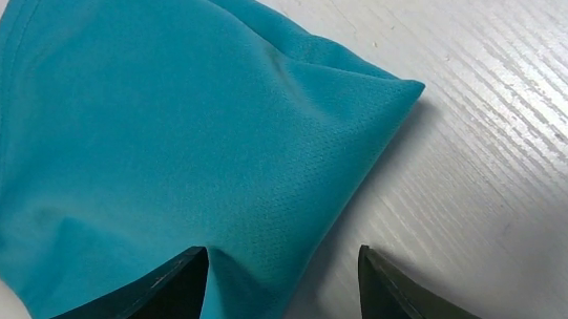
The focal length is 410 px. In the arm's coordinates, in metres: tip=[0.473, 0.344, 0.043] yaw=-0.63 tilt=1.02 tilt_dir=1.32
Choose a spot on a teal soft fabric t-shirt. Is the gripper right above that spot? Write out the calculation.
Teal soft fabric t-shirt: pixel (167, 117)
Where the gripper would land: (282, 257)
Error right in the image ≈ -0.048 m
Error up in the image ≈ 0.054 m
Image right, in the arm's axes = (cos(yaw), sin(yaw)) = (cos(-0.63), sin(-0.63)) = (0.808, -0.589)
Image up, in the arm's axes = (-sin(yaw), cos(yaw)) = (0.589, 0.808)
Move = error right * image right + error up * image up = -0.048 * (0.808, -0.589) + 0.054 * (0.589, 0.808) = (-0.007, 0.072) m
Target = tip + move = (0.473, 0.344) + (-0.007, 0.072) = (0.466, 0.416) m
Distance to move = sqrt((-0.007)^2 + 0.072^2) = 0.072 m
Lined up (within 0.02 m)? 0.072 >= 0.02, so no
